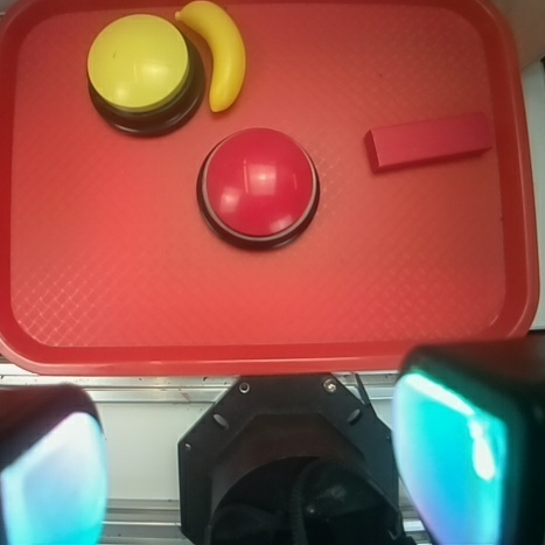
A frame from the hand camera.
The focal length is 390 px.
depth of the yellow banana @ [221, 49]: 28.4 centimetres
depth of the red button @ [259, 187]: 26.6 centimetres
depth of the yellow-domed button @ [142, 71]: 26.7 centimetres
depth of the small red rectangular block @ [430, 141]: 29.1 centimetres
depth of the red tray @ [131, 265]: 29.6 centimetres
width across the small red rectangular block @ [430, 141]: 3.2 centimetres
